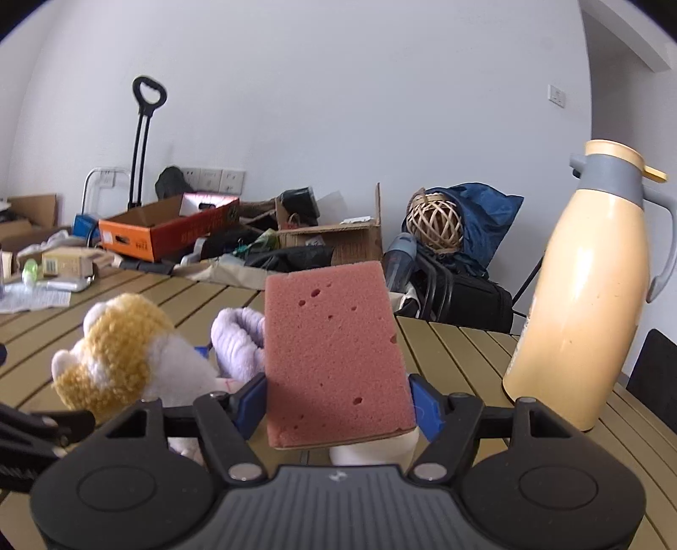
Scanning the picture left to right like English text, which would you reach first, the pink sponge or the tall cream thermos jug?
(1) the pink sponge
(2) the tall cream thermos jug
1
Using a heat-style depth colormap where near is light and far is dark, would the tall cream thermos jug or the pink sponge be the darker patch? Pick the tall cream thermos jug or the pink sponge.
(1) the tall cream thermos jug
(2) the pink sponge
1
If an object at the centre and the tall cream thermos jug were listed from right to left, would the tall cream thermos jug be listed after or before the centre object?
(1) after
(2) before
2
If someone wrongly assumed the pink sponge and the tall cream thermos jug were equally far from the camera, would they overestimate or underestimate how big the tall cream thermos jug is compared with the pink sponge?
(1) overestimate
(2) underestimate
2
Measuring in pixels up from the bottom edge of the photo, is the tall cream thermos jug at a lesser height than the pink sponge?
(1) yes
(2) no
2
